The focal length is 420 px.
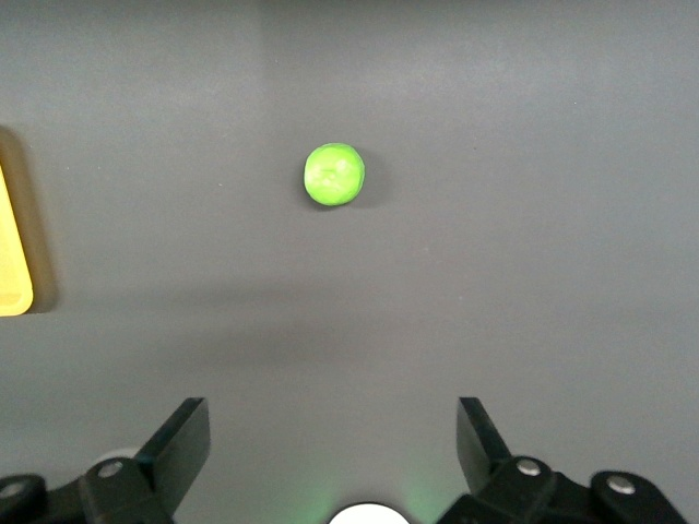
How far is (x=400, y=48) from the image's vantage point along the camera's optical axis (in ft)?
1.681

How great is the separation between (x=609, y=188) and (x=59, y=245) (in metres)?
0.750

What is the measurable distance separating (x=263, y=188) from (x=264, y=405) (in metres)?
0.326

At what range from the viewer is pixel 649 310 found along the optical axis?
0.588 meters

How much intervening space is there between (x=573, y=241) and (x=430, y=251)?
0.193 m

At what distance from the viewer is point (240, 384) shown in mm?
633

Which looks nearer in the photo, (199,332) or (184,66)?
(184,66)

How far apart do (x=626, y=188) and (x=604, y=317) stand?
0.590 ft

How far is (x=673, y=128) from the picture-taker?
0.527 m

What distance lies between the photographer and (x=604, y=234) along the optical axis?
0.563m

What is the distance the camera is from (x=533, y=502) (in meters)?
0.092

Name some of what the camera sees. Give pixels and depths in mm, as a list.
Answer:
- apple [334, 176]: 476 mm

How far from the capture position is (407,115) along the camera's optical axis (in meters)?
0.531

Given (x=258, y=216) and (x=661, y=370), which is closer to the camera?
(x=258, y=216)

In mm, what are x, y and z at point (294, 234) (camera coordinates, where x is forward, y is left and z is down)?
(573, 78, -40)

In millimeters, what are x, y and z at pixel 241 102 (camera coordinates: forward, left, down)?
(532, 139, -204)

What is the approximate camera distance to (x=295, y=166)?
550 mm

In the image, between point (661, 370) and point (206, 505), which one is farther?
point (206, 505)
